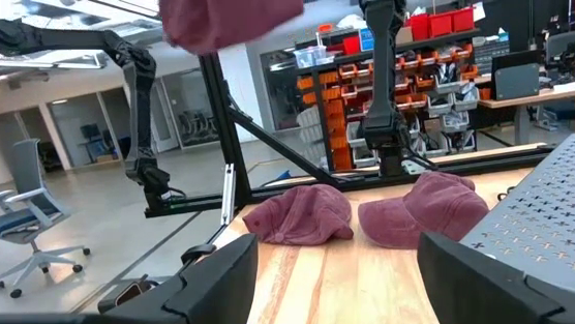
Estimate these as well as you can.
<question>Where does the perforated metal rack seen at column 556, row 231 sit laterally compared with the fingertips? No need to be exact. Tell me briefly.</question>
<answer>15 cm right, approximately.</answer>
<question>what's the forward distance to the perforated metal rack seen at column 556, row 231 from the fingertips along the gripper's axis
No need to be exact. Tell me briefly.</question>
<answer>About 9 cm, forward only.</answer>
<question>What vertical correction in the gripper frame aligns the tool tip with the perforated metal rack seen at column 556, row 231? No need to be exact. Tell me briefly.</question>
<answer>Move 4 cm down.</answer>
